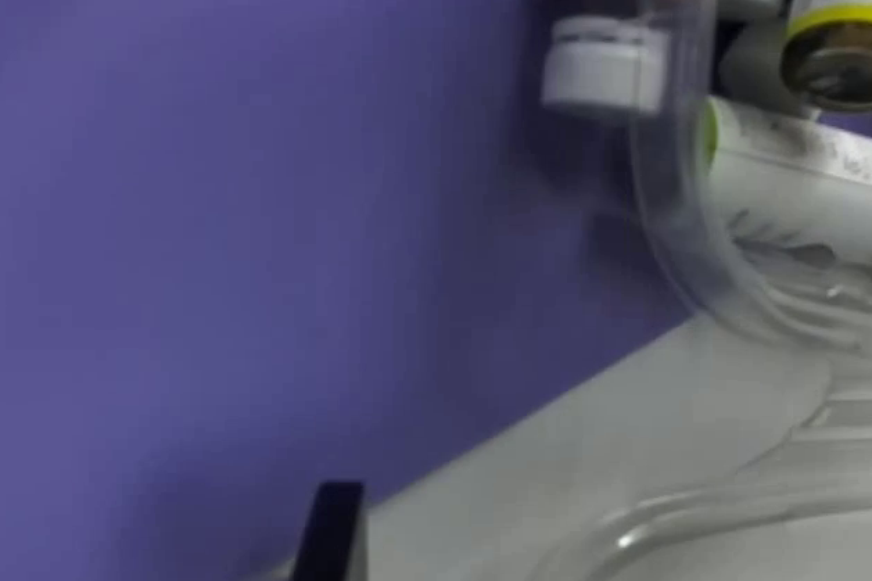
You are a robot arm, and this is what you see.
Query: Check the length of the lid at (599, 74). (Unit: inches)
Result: About 0.8 inches
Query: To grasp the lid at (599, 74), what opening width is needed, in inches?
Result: About 0.5 inches
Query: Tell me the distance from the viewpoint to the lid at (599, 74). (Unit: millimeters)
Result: About 165 millimeters
